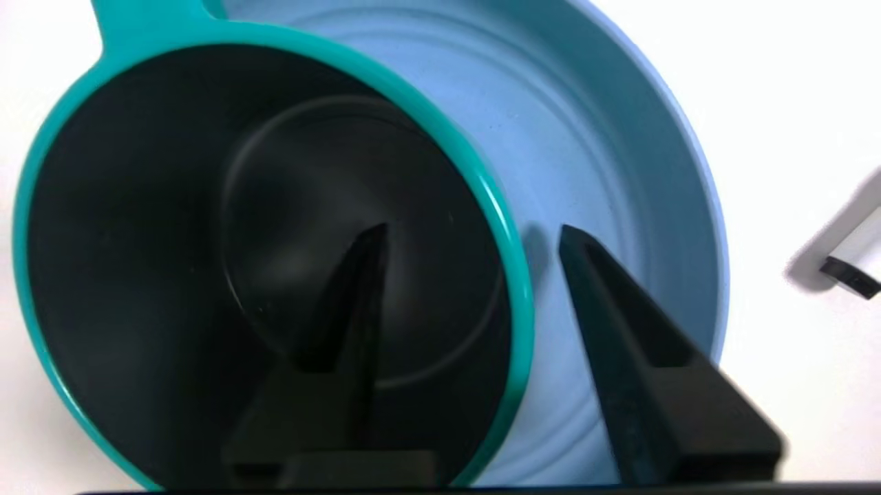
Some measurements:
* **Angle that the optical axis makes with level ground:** 72°
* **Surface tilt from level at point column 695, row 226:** 37°
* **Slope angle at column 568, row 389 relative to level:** 13°
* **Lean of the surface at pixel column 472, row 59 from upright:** 72°
